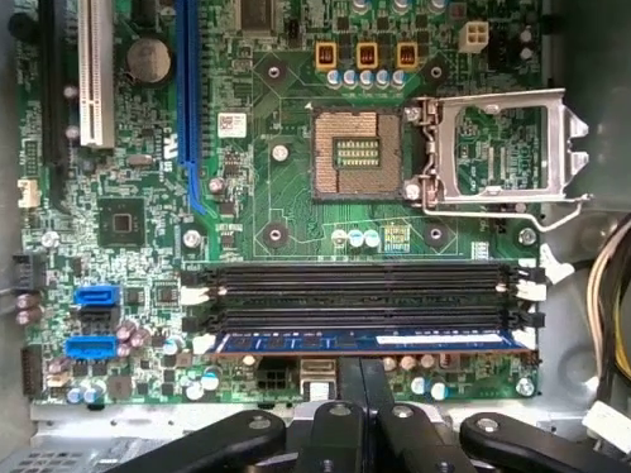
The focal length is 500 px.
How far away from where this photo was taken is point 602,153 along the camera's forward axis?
19.5 centimetres

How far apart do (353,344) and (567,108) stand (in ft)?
0.44

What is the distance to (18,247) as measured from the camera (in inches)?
9.34

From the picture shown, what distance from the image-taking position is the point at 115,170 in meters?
0.23

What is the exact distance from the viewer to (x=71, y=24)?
8.84 inches

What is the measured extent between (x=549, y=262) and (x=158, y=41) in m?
0.21

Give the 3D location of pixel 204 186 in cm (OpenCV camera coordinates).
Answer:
(-5.2, -2.3, 23.4)

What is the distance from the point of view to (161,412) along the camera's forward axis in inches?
10.02

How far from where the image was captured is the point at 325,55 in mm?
225

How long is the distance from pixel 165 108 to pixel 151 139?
16mm

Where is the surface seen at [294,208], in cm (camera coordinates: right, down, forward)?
(-1.0, -1.3, 23.4)

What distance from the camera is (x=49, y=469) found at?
0.22 m

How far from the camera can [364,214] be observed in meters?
0.23

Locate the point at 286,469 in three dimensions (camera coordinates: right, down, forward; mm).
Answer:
(-6, 49, 106)

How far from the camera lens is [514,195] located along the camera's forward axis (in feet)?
0.70

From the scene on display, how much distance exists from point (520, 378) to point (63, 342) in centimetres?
21.9

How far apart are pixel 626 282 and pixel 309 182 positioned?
0.513 feet
